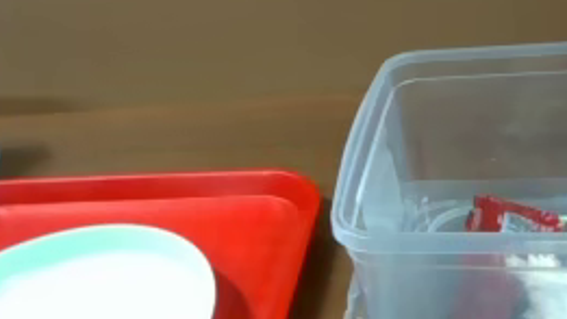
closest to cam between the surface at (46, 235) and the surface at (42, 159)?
The closer one is the surface at (46, 235).
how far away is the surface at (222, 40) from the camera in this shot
I'd estimate 632 mm.
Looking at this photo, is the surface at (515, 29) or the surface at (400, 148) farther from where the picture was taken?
The surface at (515, 29) is further.
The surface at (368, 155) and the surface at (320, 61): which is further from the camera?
Looks like the surface at (320, 61).
